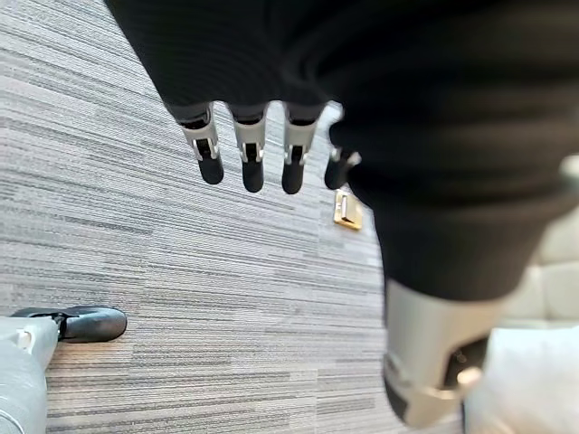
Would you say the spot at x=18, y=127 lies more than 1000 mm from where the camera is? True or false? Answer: false
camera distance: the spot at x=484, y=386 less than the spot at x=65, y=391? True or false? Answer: false
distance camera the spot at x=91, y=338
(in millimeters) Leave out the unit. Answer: 525
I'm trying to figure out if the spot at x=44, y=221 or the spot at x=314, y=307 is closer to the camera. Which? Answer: spot at x=44, y=221
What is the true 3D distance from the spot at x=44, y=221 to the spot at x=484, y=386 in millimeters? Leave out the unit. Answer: 1405
